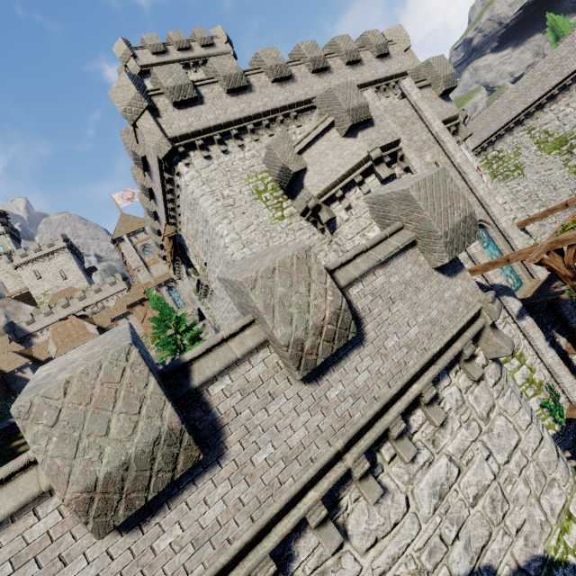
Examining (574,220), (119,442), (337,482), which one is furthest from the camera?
(574,220)

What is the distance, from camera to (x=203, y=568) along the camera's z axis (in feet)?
12.2

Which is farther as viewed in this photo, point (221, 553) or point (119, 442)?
point (221, 553)

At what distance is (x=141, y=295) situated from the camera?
44594mm

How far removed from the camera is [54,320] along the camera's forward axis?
2165 inches

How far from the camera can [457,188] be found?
20.9ft

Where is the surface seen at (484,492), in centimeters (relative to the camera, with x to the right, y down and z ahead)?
(401, 417, 587)

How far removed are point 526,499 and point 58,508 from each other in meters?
8.47

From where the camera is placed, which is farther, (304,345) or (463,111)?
(463,111)

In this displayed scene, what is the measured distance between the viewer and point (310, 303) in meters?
4.59

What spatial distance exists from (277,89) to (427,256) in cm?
1514

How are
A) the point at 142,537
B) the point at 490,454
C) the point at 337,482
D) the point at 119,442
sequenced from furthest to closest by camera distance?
the point at 490,454
the point at 337,482
the point at 142,537
the point at 119,442

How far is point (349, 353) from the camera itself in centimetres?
517

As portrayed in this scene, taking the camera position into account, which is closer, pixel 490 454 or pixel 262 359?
pixel 262 359

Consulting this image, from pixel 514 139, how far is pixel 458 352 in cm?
3711

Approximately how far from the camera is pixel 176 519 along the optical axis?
375 cm

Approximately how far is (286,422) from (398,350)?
252cm

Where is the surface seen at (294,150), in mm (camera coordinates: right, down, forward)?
(315, -6411, 13453)

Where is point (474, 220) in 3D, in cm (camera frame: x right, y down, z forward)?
(415, -149, 641)

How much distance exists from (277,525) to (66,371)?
3.63m

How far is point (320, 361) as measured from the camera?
15.3 feet

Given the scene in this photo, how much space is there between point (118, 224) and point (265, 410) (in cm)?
4953

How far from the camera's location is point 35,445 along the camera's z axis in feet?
10.2
